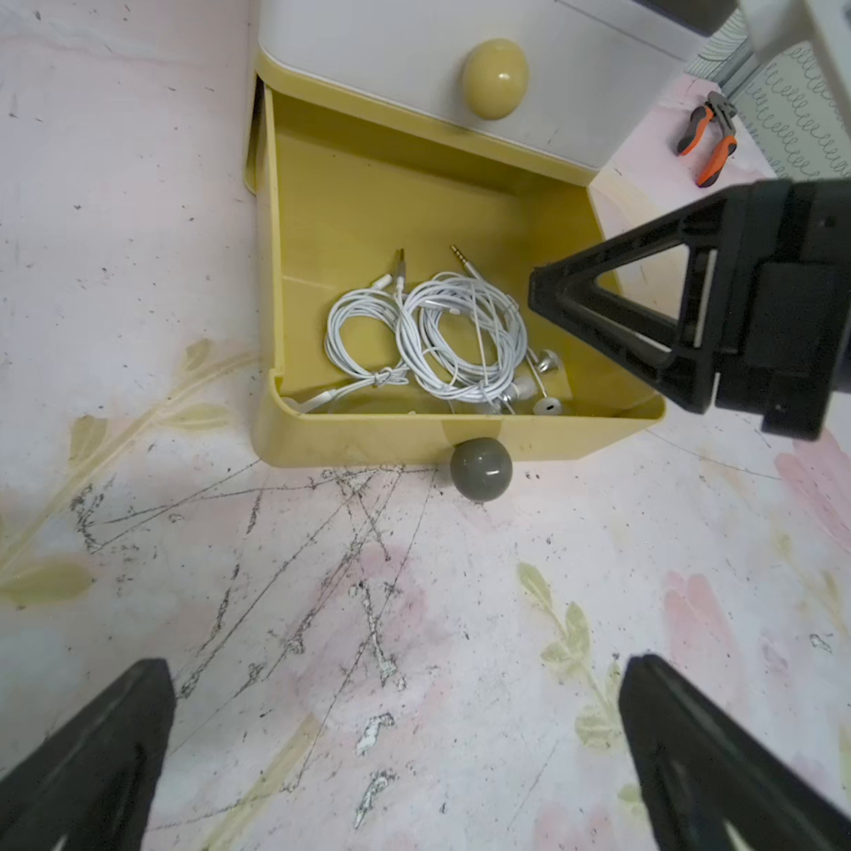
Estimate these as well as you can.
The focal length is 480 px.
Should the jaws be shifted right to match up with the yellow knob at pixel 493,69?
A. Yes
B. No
A
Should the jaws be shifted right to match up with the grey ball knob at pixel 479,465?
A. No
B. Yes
B
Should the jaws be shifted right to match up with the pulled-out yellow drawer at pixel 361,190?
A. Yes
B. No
B
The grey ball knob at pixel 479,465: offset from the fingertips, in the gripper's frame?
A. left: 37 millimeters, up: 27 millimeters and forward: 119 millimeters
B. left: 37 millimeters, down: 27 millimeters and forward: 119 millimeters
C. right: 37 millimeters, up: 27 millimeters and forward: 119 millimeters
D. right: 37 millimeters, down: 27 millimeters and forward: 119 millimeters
D
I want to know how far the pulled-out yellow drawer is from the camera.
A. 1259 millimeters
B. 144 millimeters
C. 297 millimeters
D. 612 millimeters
C
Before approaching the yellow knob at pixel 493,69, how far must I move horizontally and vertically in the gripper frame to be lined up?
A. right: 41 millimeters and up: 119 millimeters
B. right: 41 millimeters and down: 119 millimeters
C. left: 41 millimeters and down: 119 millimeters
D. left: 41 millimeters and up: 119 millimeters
A
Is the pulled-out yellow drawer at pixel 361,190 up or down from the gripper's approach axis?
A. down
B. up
B
